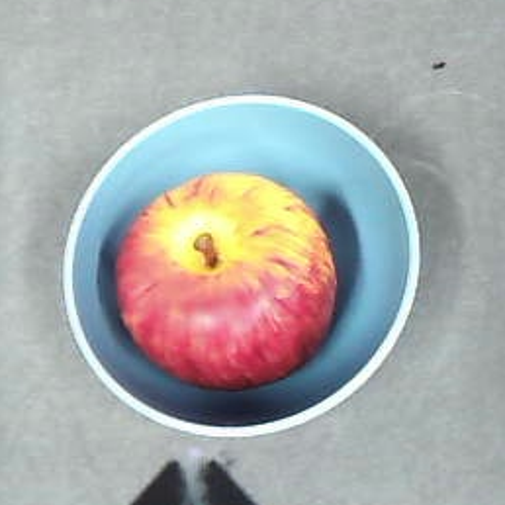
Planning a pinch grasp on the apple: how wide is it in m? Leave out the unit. 0.074
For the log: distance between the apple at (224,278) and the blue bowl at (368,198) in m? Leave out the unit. 0.065
